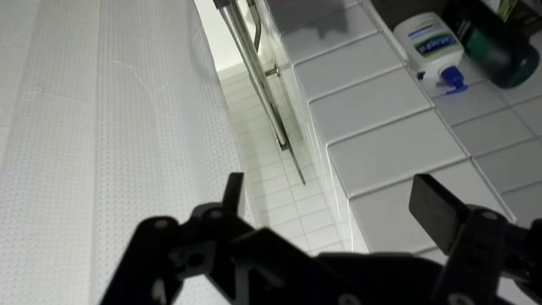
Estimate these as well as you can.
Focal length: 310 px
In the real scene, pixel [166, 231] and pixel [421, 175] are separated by 12.0 centimetres, point to point.
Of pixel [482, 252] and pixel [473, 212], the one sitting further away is pixel [473, 212].
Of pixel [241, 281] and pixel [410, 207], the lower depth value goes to pixel [241, 281].
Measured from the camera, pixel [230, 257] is 10.0 centimetres away.
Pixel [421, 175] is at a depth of 15.2 centimetres.
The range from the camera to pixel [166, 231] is 10.4 centimetres.
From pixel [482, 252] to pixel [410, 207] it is 7.5 centimetres.
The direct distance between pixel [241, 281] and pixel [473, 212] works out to 9.2 centimetres.
